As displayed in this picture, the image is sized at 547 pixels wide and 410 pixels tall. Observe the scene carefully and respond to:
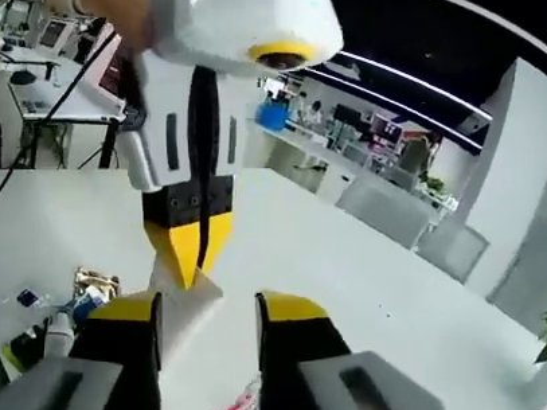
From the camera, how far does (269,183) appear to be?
109.3 cm

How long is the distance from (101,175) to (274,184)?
2.223 feet

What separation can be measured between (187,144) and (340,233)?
0.832 metres

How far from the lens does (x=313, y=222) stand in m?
0.900

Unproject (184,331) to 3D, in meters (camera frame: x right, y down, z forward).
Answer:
(-0.052, 0.082, 0.162)

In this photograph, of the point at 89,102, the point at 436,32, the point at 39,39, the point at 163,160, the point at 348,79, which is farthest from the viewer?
the point at 348,79

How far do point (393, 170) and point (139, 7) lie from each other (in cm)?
405.3

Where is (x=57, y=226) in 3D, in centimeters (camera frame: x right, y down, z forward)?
(-33.7, 4.6, 35.4)

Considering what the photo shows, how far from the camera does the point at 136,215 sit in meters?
0.503

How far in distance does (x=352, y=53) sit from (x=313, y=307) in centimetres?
529.2

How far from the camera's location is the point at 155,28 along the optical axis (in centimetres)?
9.2

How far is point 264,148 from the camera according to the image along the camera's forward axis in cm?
291.1

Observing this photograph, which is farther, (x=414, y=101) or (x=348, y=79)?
(x=348, y=79)

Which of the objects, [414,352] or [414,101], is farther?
[414,101]

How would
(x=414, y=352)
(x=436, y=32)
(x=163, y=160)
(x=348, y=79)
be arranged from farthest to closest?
1. (x=348, y=79)
2. (x=436, y=32)
3. (x=414, y=352)
4. (x=163, y=160)

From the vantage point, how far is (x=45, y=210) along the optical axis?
1.198 ft

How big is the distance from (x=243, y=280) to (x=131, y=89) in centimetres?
42.0

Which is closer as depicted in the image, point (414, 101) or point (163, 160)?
point (163, 160)

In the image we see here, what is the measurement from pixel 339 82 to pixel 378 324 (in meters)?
5.776

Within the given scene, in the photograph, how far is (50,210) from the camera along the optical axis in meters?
0.375

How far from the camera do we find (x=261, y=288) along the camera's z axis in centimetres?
48.4

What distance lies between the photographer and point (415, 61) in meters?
3.451

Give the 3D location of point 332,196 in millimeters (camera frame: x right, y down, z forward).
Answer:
(517, -61, 2437)
